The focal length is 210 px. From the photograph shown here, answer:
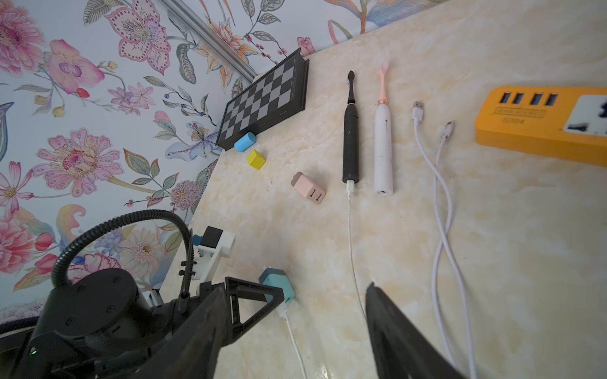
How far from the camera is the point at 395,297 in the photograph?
9.37 inches

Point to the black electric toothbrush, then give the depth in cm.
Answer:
(351, 141), 33.6 cm

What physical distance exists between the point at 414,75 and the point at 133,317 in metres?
0.440

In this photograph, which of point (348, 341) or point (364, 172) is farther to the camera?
point (364, 172)

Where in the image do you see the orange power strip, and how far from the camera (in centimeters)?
(538, 127), 19.0 centimeters

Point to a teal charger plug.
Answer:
[288,290]

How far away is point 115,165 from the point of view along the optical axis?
57.1 cm

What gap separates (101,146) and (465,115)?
76.8cm

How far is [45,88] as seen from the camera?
0.470 meters

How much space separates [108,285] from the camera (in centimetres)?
18.4

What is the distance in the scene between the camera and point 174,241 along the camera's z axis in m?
0.686

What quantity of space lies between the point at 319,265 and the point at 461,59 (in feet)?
1.094

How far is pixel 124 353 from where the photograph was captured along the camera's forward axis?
0.176 meters

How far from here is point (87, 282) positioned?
0.600 feet

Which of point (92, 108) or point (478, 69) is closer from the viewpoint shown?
point (478, 69)

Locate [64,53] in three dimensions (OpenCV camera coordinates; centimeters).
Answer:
(-53.0, -27.2, 48.2)

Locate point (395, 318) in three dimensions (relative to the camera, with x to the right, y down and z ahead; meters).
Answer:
(0.035, 0.045, 0.075)

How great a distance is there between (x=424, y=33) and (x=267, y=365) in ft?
1.773

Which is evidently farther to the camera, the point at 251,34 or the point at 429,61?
the point at 251,34

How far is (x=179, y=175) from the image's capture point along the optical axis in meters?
0.680
